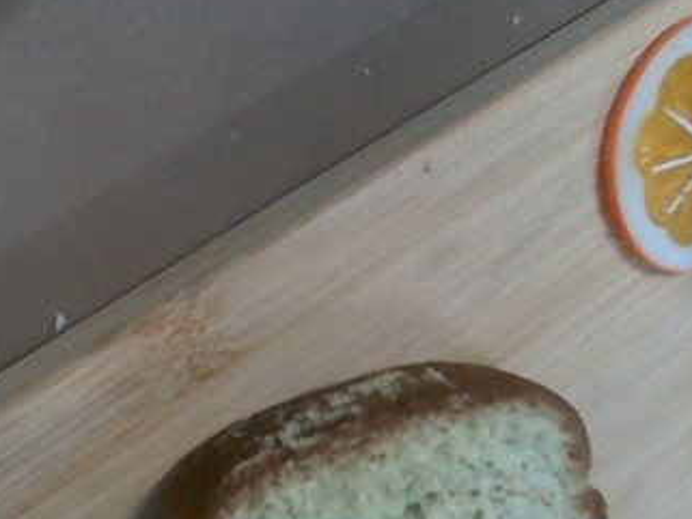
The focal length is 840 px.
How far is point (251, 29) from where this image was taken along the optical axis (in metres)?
0.156

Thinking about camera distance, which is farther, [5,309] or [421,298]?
[421,298]

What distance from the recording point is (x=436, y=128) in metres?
0.171

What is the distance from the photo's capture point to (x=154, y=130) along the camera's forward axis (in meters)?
0.152

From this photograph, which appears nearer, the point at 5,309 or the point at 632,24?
the point at 5,309

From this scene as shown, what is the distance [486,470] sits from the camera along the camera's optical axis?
0.167 m

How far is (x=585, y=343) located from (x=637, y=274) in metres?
0.020

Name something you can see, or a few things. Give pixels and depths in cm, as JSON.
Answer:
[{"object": "wooden board", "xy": [225, 306], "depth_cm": 15.3}]

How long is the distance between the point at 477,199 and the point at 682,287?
0.069 metres

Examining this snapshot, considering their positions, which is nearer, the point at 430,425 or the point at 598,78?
the point at 430,425

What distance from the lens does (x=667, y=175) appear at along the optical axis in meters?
0.192

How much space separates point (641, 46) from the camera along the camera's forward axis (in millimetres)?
185

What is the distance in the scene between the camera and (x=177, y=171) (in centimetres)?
15.6

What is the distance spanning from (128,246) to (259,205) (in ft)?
0.090

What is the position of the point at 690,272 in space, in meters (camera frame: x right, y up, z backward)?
(0.083, -0.003, -0.210)

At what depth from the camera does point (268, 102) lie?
161 millimetres

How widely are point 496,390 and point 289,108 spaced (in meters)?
0.069

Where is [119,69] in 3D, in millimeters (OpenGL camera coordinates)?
(-40, 34, -146)
